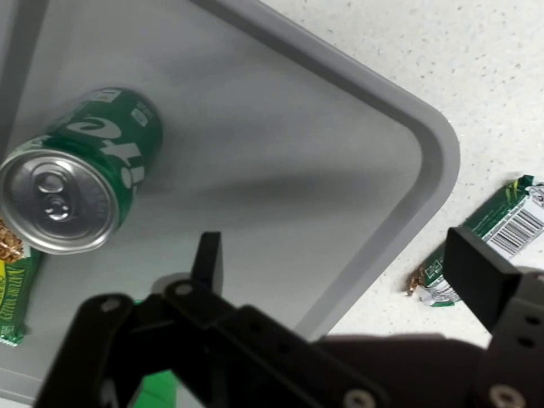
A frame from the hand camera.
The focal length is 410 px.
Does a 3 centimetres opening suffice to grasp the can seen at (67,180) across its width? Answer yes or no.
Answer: No
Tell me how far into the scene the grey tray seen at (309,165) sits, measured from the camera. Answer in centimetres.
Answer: 29.4 centimetres
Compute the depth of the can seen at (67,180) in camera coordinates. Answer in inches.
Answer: 7.1 inches
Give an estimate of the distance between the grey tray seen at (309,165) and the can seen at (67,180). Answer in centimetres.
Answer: 16.7 centimetres
